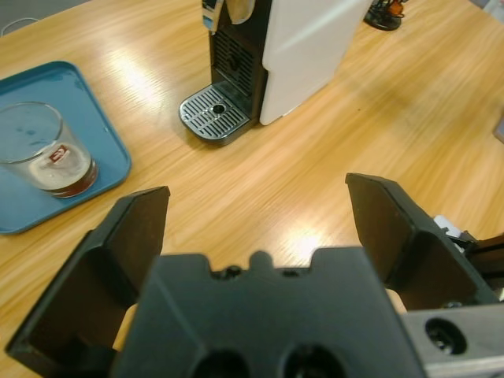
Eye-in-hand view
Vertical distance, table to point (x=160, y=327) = 23 cm
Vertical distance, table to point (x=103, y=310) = 20 cm
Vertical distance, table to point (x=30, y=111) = 8 cm
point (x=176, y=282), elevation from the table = 23 cm
